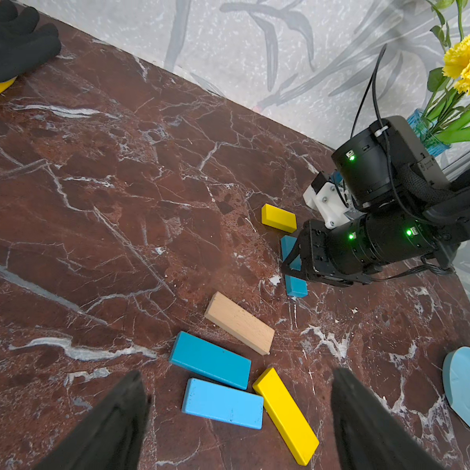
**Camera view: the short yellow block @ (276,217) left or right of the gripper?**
Easy: right.

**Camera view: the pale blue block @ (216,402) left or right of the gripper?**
Easy: left.

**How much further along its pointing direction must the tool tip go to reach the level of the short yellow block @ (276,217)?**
33.9 cm in the pointing direction.

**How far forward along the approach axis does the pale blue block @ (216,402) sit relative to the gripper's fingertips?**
About 10.7 cm.

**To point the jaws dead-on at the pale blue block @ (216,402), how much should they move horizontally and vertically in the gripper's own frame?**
The sideways and vertical offset from the gripper's axis to the pale blue block @ (216,402) is 2.0 cm to the left and 18.0 cm down.

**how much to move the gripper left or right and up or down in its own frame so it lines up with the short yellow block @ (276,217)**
Go 6.7 cm to the right and 8.7 cm down.

